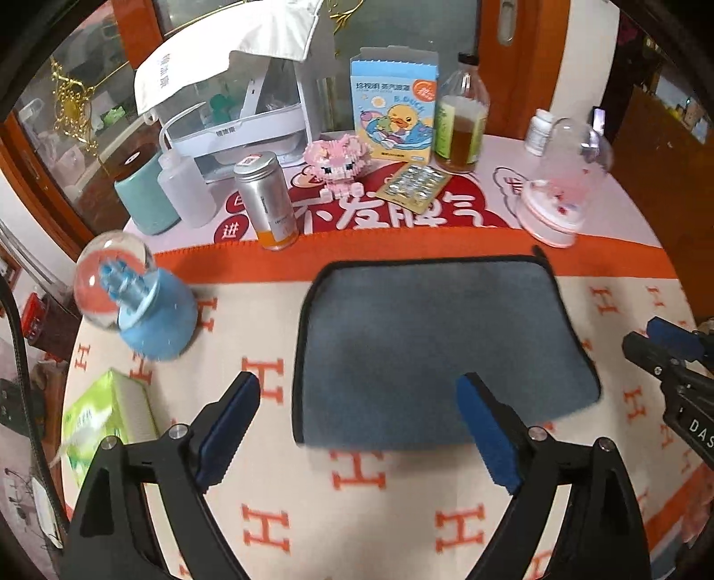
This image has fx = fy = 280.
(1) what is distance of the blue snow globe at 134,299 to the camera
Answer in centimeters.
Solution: 20.4
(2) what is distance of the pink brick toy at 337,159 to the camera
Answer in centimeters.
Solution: 31.6
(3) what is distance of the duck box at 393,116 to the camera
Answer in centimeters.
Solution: 33.7
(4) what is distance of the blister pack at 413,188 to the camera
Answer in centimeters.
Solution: 35.9
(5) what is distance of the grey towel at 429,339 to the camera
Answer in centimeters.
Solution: 24.8
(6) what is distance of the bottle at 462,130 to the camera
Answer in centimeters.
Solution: 31.4
